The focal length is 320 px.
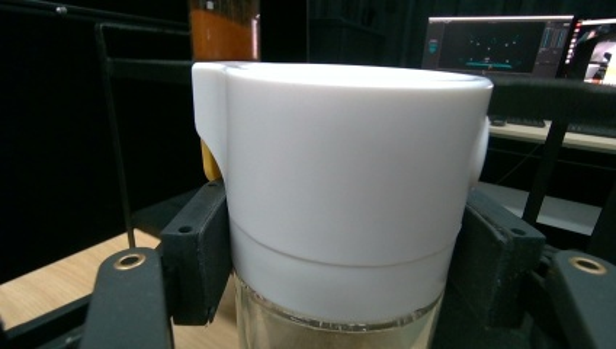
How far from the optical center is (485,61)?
181.9cm

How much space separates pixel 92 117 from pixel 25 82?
18.8cm

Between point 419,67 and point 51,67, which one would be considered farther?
point 419,67

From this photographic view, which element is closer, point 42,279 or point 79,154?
point 42,279

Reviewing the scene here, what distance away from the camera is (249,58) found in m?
0.261

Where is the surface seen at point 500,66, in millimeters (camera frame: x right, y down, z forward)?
(1100, -617, 1790)

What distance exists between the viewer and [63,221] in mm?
1008

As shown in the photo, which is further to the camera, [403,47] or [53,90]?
[403,47]

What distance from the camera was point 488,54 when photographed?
1.804 meters

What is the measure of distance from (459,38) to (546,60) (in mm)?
464

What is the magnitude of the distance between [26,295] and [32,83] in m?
0.783

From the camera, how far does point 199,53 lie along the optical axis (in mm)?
254

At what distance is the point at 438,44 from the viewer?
1.925 metres

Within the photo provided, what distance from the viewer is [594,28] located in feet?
5.137

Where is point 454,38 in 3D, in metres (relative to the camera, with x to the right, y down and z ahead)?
(0.873, -0.810, 1.875)

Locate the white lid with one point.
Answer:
(342,181)

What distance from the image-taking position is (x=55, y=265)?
40.5cm

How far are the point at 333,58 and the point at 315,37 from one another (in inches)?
6.48
